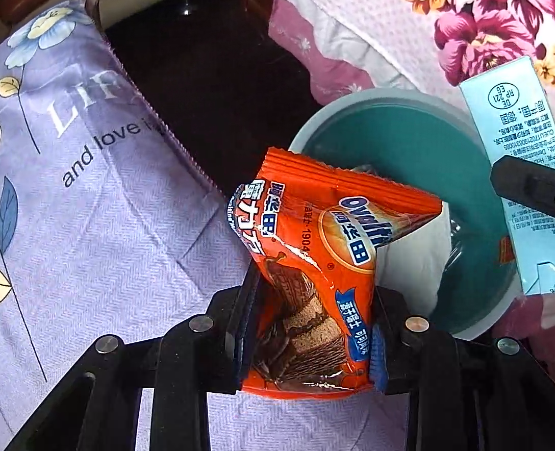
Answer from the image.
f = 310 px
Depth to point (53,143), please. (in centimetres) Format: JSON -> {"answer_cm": 18.3}
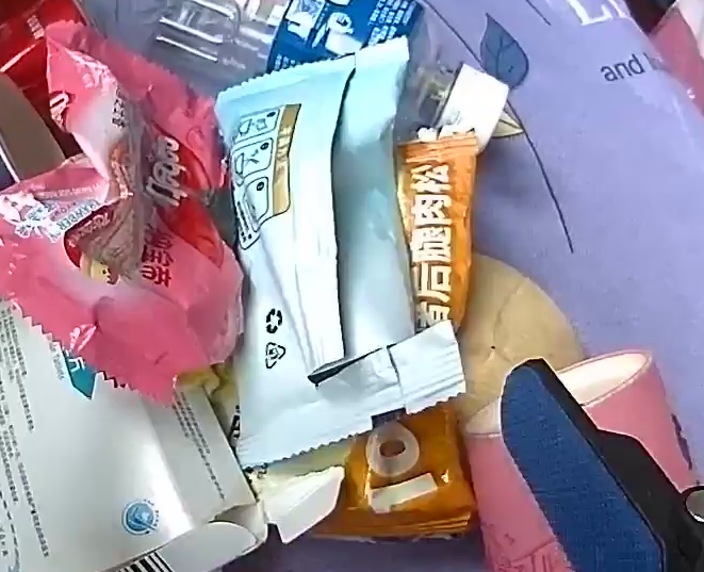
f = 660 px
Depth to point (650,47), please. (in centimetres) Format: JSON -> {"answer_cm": 34.8}
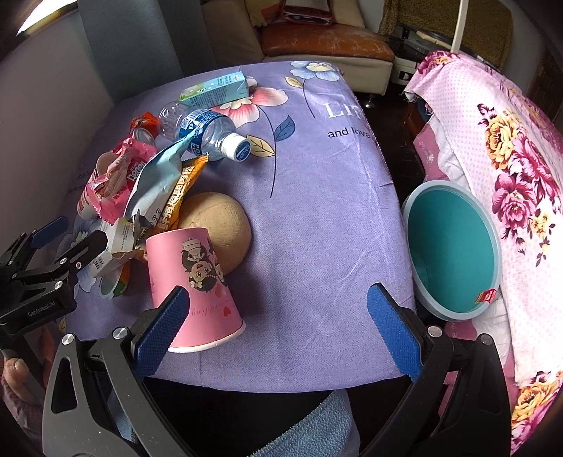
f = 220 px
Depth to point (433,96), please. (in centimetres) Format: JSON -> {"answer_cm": 43.5}
